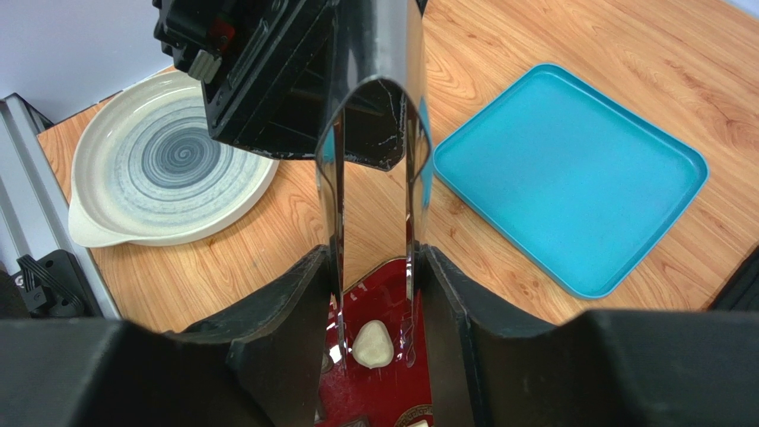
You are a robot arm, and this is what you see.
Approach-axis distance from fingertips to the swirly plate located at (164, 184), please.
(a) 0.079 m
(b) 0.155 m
(b)
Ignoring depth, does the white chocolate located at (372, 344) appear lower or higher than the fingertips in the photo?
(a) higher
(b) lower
(b)
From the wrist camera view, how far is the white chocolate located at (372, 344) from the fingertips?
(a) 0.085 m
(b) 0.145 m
(b)
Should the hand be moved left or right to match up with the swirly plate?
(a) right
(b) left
(b)
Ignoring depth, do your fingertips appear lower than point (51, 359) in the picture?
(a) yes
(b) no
(b)
